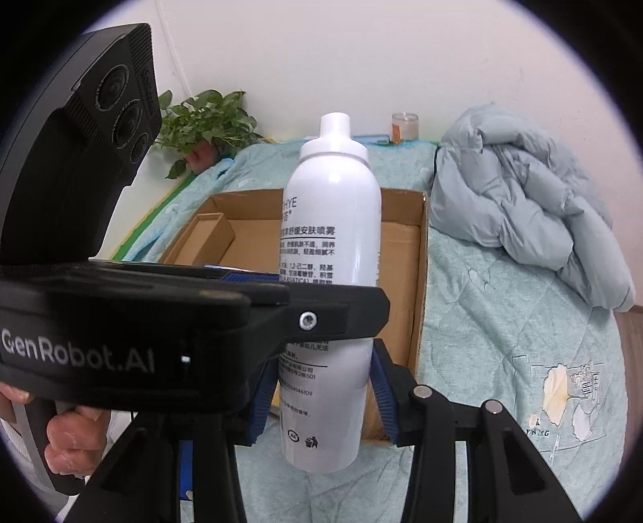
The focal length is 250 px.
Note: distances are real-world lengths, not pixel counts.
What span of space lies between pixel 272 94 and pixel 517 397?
1036 mm

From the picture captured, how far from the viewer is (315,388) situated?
10.0 centimetres

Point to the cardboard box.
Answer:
(420, 250)

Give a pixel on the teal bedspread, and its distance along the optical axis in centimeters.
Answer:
[502, 342], 25.2 centimeters

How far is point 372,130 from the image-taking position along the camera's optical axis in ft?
2.414

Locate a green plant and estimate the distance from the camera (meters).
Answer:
[205,121], 0.637 meters

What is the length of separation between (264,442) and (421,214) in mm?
407

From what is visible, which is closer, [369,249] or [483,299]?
[369,249]

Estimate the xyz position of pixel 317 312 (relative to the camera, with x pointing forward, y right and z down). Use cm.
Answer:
(7.5, -0.2, 1.1)

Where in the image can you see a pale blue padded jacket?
(523, 201)

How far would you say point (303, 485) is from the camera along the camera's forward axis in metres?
0.204

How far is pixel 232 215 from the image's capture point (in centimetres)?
51.2

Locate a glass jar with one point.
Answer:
(405, 126)

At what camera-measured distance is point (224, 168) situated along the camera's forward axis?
703 mm

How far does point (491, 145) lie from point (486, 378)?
14.42 inches

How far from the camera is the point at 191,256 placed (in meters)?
0.394

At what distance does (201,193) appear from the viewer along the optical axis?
63.4 cm

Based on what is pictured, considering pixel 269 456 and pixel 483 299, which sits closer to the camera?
pixel 269 456

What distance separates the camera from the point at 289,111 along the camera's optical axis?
0.755 m

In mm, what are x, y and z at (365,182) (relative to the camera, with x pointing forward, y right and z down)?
(97, 17, -40)
